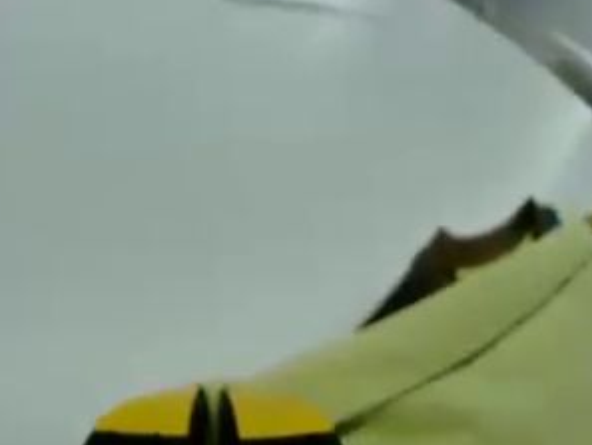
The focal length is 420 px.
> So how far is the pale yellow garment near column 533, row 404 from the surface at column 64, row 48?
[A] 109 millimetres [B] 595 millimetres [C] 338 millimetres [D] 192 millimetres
[C] 338 millimetres
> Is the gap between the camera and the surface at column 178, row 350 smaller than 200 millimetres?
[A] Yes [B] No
[A] Yes
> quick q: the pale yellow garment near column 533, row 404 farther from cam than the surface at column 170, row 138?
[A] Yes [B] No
[B] No
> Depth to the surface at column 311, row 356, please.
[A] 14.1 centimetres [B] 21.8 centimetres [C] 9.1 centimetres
[A] 14.1 centimetres
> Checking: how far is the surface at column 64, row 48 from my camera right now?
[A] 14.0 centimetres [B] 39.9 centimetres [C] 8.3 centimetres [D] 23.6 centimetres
[D] 23.6 centimetres
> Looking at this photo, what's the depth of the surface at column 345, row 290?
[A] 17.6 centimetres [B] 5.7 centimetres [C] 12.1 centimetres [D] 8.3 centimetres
[A] 17.6 centimetres
